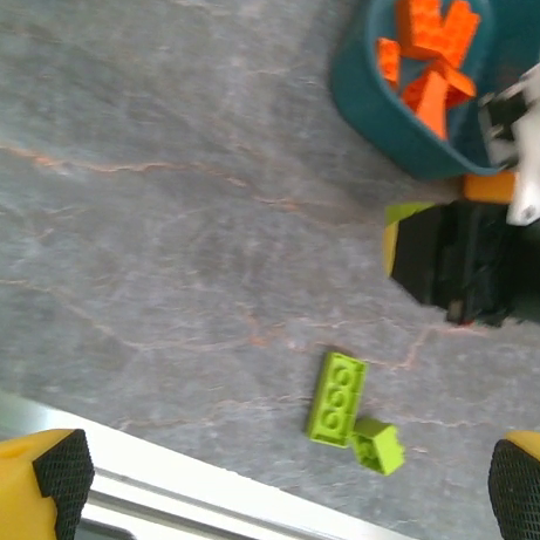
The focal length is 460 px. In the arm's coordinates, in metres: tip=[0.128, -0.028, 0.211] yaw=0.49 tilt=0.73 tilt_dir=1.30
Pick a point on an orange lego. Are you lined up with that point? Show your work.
Orange lego: pixel (388, 48)
Spot straight below the gripper: (111, 359)
Gap right in the picture ≈ 0.192 m
Gap up in the picture ≈ 0.224 m
Picture right, in the arm's axes = (cos(yaw), sin(yaw)) = (cos(0.49), sin(0.49)) = (0.882, 0.471)
Picture up, in the arm's axes = (-sin(yaw), cos(yaw)) = (-0.471, 0.882)
Move = gap right × picture right + gap up × picture up = 0.192 × (0.882, 0.471) + 0.224 × (-0.471, 0.882) = (0.064, 0.288) m
Goal = tip + move = (0.128, -0.028) + (0.064, 0.288) = (0.192, 0.260) m
Length of the move = √(0.064² + 0.288²) = 0.295 m
Lined up (within 0.02 m)? 0.295 ≥ 0.02, so no
